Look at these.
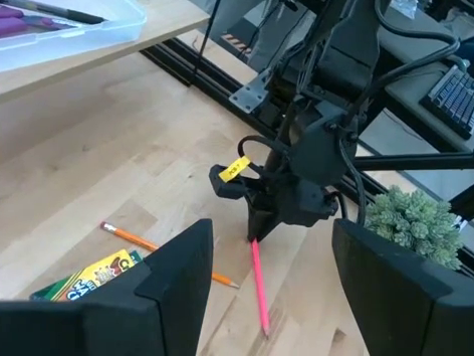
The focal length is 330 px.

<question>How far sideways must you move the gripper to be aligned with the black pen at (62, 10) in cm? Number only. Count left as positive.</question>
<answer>20.9</answer>
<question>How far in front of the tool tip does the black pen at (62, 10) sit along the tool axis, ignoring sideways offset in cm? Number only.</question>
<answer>29.1</answer>
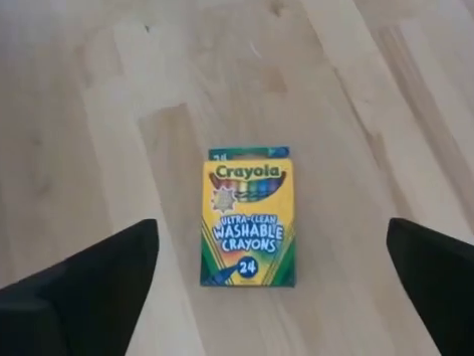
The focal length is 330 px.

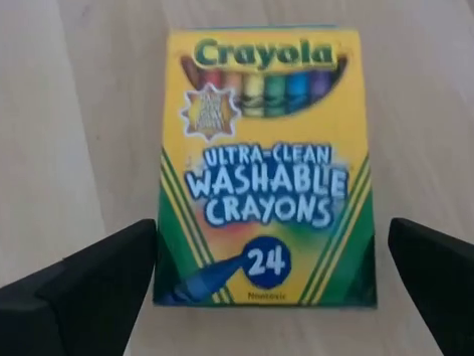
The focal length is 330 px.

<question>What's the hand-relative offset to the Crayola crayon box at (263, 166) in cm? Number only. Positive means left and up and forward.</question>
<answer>[0.4, 2.2, 0.7]</answer>
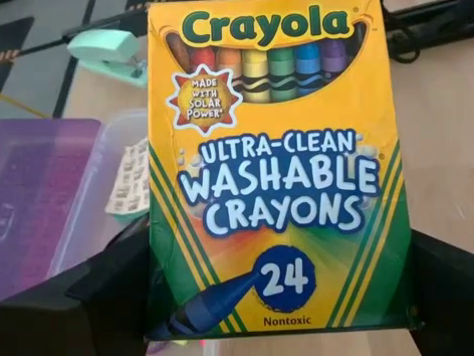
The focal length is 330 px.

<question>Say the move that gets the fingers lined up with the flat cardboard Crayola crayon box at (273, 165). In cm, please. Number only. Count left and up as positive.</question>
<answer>[0.2, 2.8]</answer>
